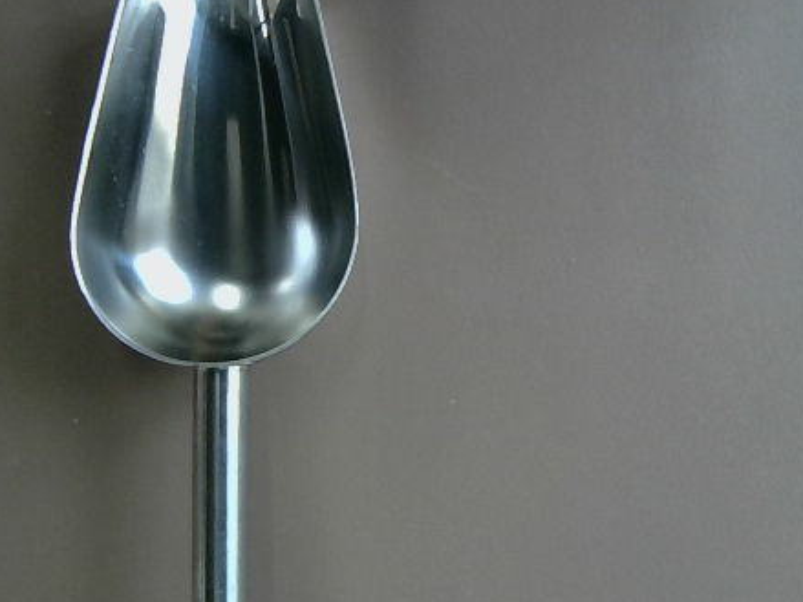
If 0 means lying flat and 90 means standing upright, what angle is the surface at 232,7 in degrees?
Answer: 5
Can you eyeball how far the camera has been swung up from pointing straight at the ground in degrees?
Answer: 4
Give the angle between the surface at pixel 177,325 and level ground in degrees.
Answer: 33
